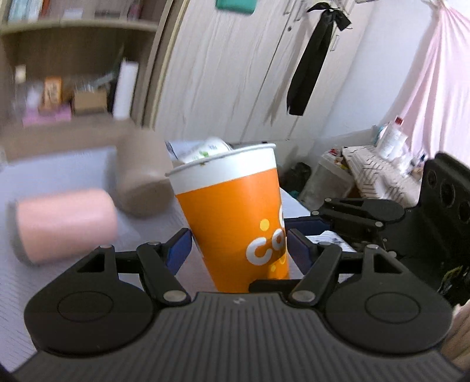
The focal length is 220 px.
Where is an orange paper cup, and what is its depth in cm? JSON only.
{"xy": [227, 194], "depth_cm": 13.1}
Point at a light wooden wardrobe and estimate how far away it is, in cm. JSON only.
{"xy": [226, 78], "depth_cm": 65.2}
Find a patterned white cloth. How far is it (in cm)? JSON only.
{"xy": [377, 179], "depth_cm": 59.7}
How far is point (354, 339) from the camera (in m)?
0.039
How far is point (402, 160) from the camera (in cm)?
75.4
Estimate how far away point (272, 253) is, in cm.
13.8
